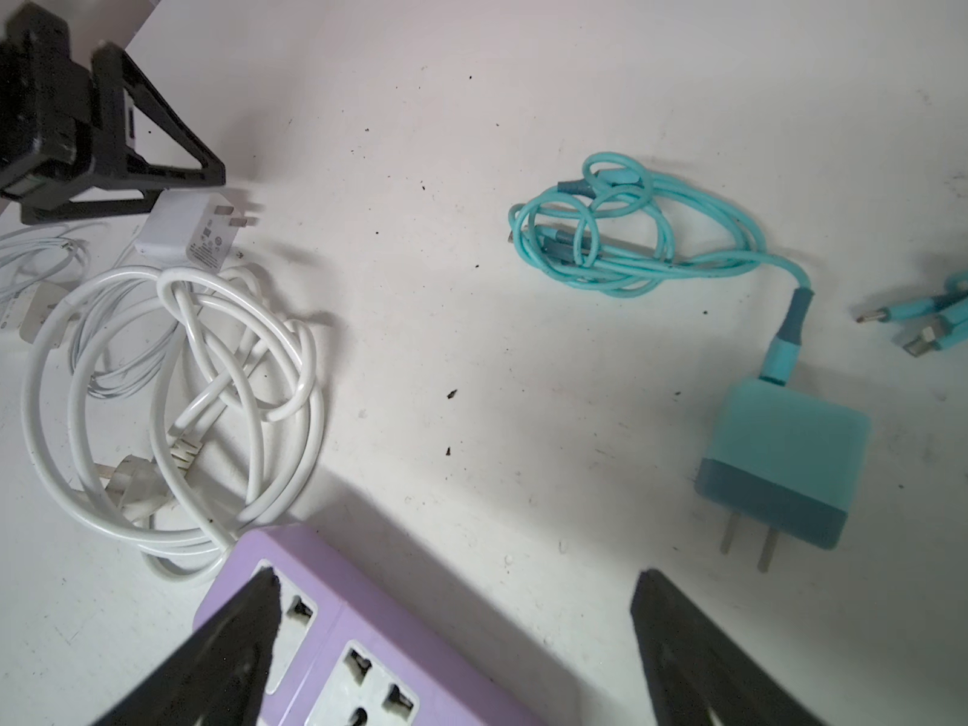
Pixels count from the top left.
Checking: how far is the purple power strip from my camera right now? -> 0.156 m
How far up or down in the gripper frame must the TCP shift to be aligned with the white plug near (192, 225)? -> Up 0.043 m
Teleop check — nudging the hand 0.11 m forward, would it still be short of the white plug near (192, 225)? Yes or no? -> Yes
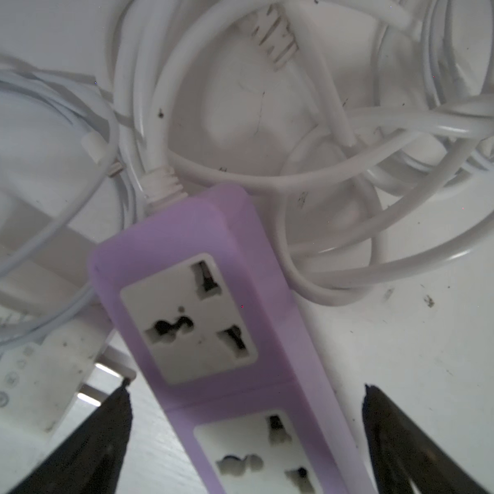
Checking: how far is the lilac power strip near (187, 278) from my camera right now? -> 0.078 m
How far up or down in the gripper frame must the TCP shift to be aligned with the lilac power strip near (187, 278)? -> Up 0.044 m
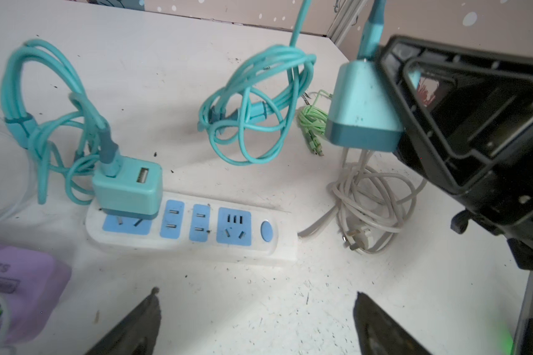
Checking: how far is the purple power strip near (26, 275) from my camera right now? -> 0.135 m
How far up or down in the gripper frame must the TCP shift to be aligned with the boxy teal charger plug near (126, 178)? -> Up 0.026 m
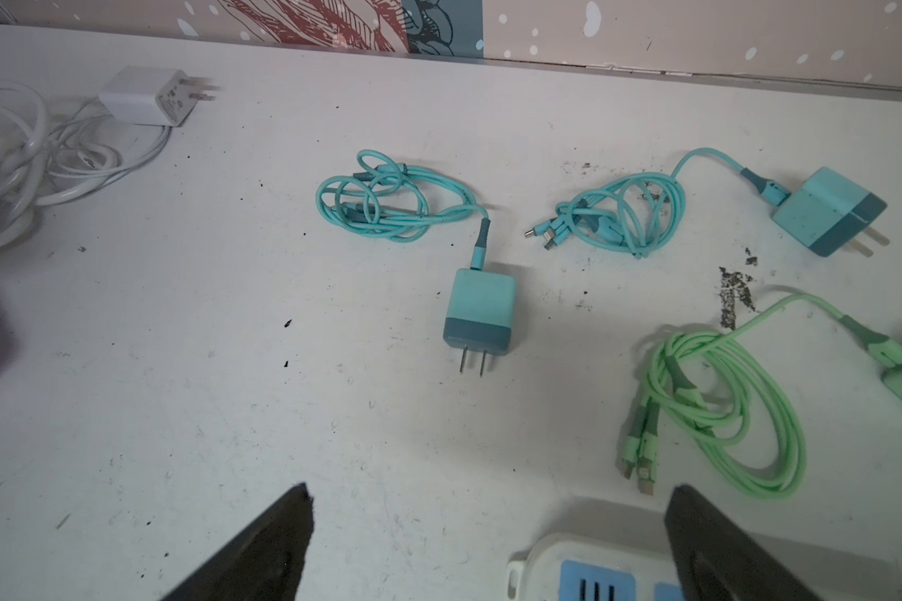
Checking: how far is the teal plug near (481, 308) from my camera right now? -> 0.223 m
